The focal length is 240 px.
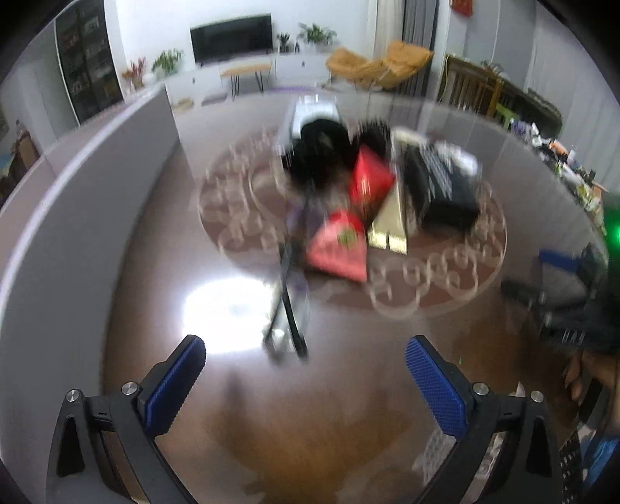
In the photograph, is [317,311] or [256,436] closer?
[256,436]

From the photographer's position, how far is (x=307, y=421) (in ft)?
0.347

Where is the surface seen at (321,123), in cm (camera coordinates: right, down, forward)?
(1.8, -15.0, 21.2)

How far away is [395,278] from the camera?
15.3 centimetres

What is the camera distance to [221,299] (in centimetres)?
14.5

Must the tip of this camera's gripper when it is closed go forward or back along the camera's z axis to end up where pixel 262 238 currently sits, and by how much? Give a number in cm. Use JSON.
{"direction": "forward", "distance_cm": 4.2}

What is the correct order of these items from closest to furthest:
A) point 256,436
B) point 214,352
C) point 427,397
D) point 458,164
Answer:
point 427,397, point 256,436, point 214,352, point 458,164

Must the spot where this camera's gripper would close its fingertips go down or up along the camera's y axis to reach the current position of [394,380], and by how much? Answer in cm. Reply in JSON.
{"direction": "down", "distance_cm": 2.7}

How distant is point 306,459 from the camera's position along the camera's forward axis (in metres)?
0.093

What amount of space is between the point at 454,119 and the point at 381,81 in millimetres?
1399

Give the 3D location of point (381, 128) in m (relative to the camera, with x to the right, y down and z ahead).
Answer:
(0.078, -0.141, 0.201)

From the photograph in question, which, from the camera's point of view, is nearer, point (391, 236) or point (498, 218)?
point (391, 236)

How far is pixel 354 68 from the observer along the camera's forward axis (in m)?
1.253

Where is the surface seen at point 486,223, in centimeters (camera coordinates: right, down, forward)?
(18.5, -4.7, 18.8)

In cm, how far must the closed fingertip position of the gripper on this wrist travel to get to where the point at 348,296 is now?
3.6

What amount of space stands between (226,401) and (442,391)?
0.105 metres

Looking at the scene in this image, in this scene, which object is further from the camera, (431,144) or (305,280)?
(431,144)

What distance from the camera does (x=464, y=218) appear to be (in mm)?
168

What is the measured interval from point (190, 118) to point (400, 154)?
38.1cm

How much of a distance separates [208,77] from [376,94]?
7.533ft

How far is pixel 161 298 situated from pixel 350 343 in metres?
0.128

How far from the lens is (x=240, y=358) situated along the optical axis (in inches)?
4.90

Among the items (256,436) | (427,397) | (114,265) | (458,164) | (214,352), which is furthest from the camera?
(458,164)

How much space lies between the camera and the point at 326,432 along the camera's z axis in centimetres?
10.2

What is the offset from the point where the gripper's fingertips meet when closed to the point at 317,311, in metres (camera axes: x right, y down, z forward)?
(0.008, -0.010, 0.010)

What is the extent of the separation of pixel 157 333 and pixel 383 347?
141 mm

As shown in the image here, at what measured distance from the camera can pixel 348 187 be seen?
206 mm
